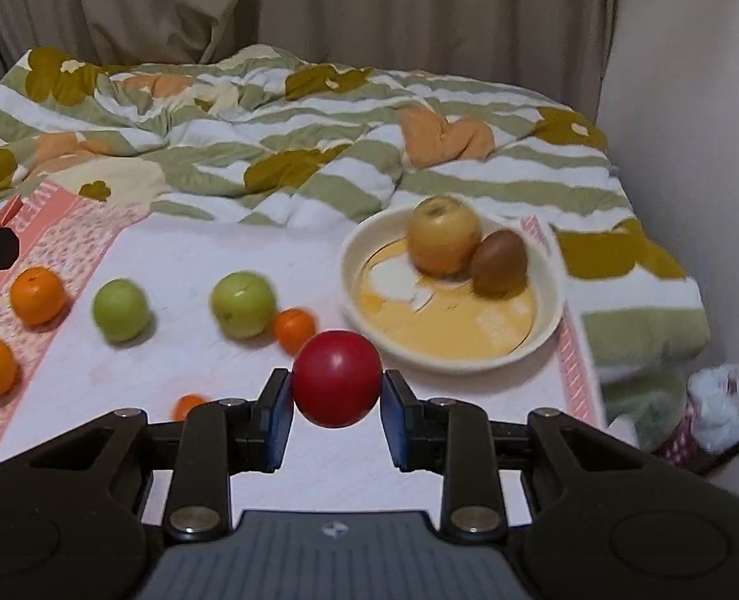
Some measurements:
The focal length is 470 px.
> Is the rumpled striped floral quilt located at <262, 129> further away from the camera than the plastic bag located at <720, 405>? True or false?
True
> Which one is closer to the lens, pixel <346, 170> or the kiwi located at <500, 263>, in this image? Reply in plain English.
Of pixel <346, 170> and the kiwi located at <500, 263>, the camera is closer to the kiwi located at <500, 263>.
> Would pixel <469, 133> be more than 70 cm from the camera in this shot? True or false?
True
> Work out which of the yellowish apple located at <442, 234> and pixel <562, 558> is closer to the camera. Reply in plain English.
In this photo, of the yellowish apple located at <442, 234> and pixel <562, 558>, the one closer to the camera is pixel <562, 558>.
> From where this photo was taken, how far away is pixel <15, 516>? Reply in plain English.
The depth at pixel <15, 516> is 4.8 cm.
